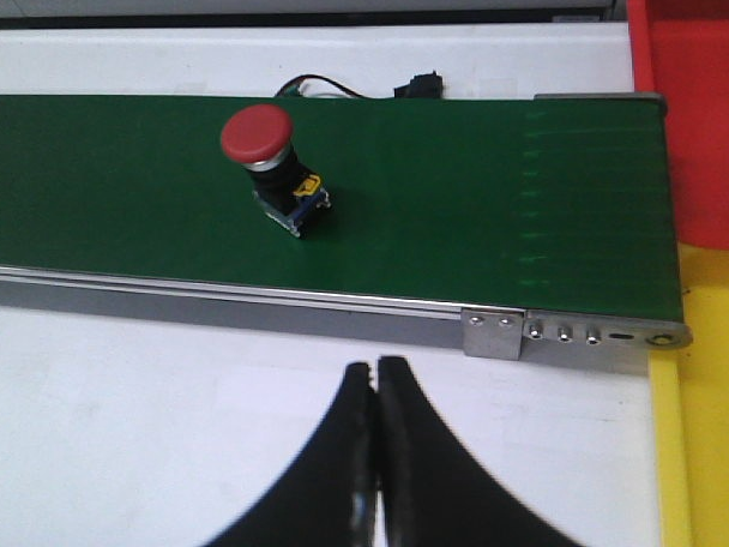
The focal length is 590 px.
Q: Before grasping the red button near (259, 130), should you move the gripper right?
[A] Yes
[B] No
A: B
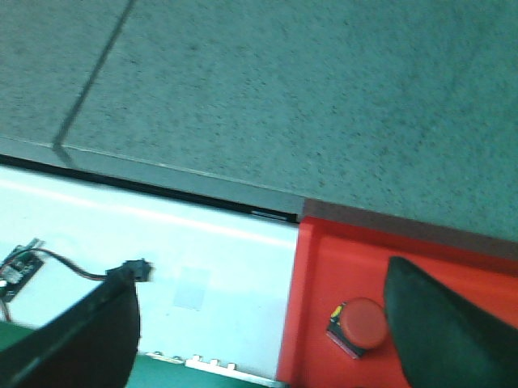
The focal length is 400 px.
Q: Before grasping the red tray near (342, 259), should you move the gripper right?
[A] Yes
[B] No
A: A
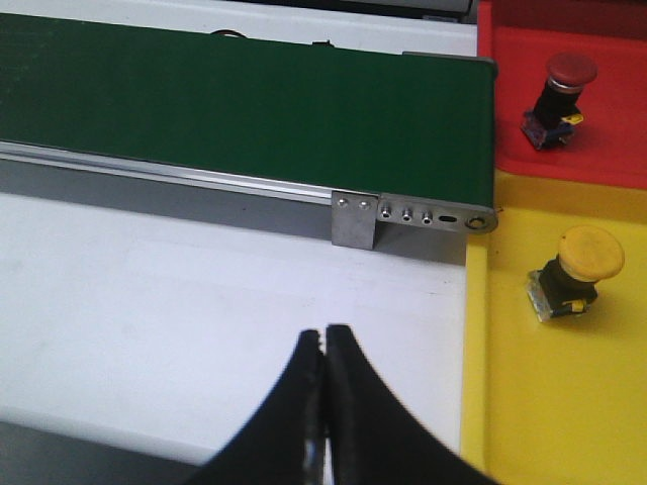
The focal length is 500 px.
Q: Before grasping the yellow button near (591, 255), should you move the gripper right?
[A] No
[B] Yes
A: B
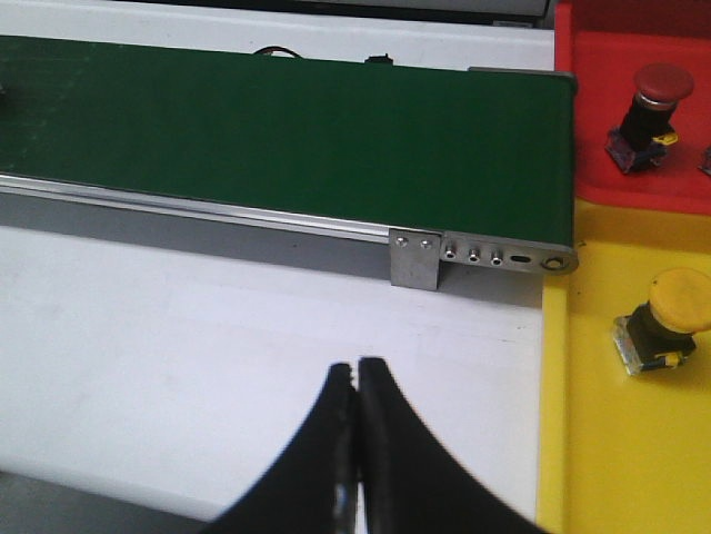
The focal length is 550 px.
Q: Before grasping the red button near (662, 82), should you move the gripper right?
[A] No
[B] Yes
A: B
